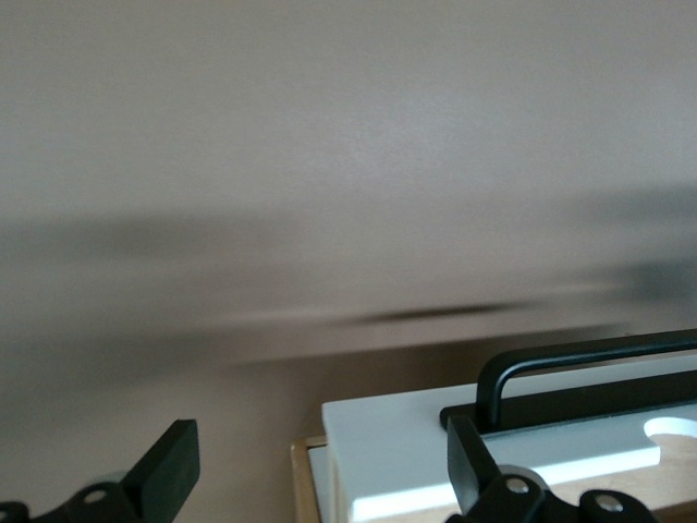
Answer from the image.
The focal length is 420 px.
<question>Estimate the distance from the camera to pixel [383, 301].
a: 34.6 cm
b: 22.5 cm
c: 53.3 cm
d: 82.0 cm</question>
<answer>a</answer>
<question>Estimate the distance from the camera to pixel [113, 398].
a: 31.1 cm
b: 57.8 cm</question>
<answer>a</answer>
<question>Estimate the distance from the camera to pixel [110, 239].
a: 44.0 cm
b: 28.9 cm
c: 102.2 cm
d: 67.0 cm</question>
<answer>b</answer>
<question>Estimate the distance from the camera to pixel [517, 314].
a: 73.5 cm
b: 142.3 cm
c: 38.0 cm
d: 275.4 cm</question>
<answer>c</answer>
<question>Estimate the distance from the camera to pixel [438, 28].
a: 16.9 cm
b: 31.2 cm</question>
<answer>b</answer>
<question>Estimate the distance from the camera to pixel [31, 390].
a: 29.6 cm
b: 18.0 cm</question>
<answer>a</answer>
<question>Please tell me the depth of pixel [442, 59] as seen from the camera.
a: 31.7 cm
b: 21.4 cm</question>
<answer>a</answer>
<question>Checking: how far is pixel [110, 239] from pixel [113, 398]?
a: 11.9 cm
b: 17.8 cm</question>
<answer>a</answer>
